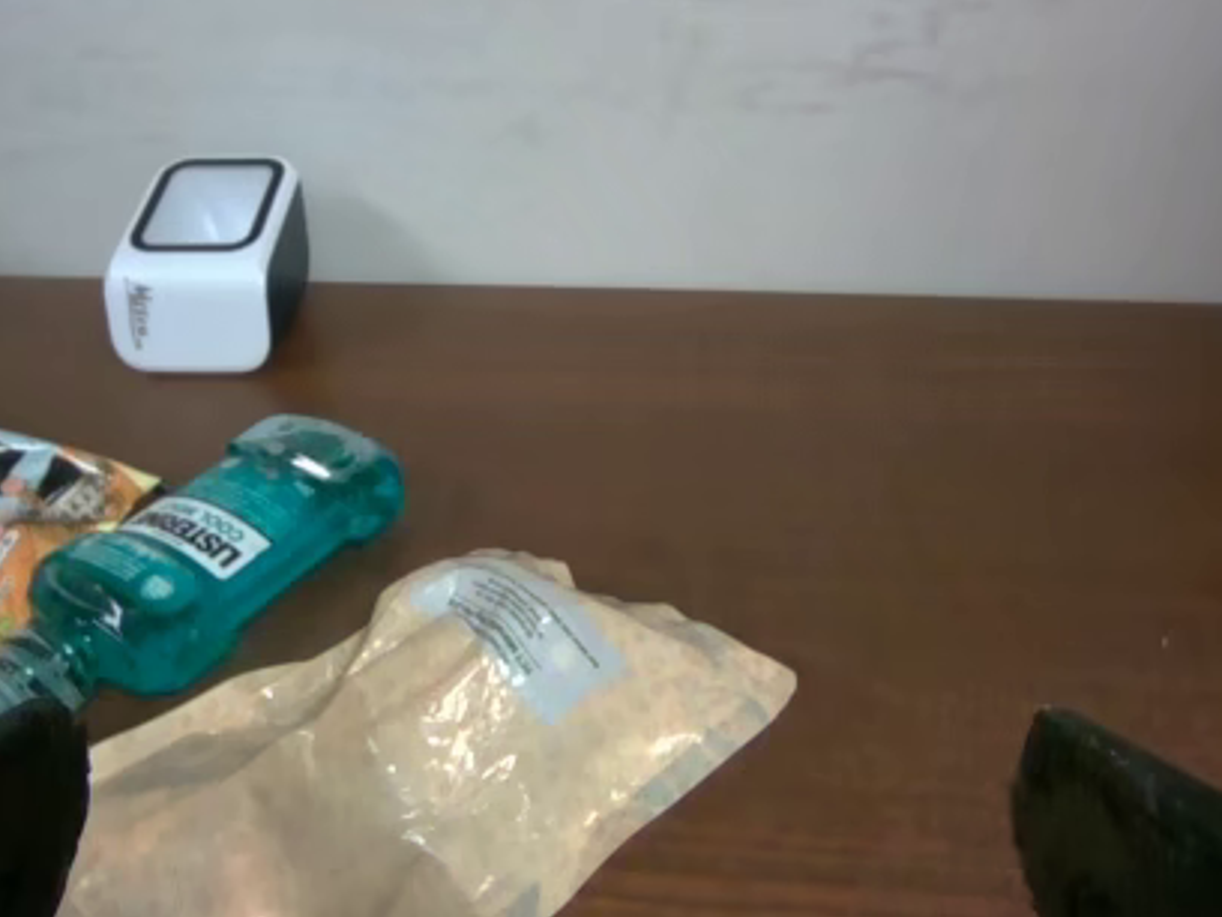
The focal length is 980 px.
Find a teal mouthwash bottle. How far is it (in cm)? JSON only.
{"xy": [151, 591], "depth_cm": 32.3}
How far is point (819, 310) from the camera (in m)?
0.594
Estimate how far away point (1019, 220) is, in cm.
57.5
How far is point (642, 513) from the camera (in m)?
0.418
